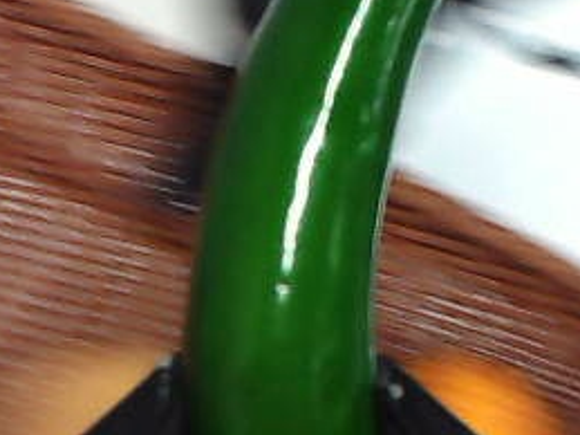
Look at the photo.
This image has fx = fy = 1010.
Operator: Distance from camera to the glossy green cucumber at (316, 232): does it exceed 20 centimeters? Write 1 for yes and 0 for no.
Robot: 0
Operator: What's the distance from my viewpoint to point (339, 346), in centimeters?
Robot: 11.2 centimeters.
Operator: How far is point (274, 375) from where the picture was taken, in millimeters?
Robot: 109 millimeters.
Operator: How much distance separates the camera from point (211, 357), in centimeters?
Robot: 11.2 centimeters.
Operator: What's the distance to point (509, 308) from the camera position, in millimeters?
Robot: 378 millimeters.
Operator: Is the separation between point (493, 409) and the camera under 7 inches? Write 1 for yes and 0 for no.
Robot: 0
